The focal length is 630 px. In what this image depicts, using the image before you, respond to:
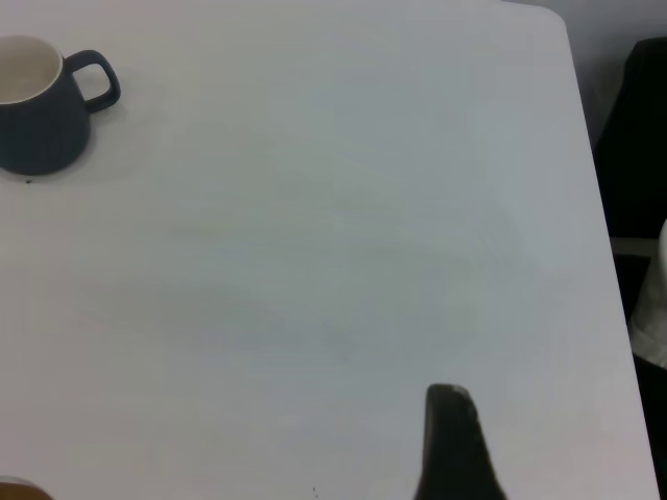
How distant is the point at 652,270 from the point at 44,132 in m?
0.662

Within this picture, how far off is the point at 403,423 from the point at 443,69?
370 millimetres

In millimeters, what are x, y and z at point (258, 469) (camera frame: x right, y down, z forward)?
(-47, 147, 438)

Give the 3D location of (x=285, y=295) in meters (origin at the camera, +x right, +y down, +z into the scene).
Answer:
(-0.034, 0.032, 0.506)

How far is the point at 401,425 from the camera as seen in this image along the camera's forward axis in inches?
18.19

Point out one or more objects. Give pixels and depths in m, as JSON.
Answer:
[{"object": "grey cup", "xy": [42, 114], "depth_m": 0.489}]

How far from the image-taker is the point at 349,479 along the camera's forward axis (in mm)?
440

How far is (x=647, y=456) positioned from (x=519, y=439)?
95 mm

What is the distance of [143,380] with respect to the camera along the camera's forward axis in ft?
1.512

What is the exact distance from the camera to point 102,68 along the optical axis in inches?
23.88

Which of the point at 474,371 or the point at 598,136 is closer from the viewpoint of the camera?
the point at 474,371

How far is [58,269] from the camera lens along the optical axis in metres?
0.499

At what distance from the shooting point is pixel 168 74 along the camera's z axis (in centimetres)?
61.2

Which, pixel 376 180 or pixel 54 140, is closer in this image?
pixel 54 140

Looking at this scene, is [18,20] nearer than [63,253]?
No

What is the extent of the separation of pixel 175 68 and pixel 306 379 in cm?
33.7

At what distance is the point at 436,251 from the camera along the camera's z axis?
0.540 m

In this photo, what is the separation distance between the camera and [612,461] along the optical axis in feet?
1.519
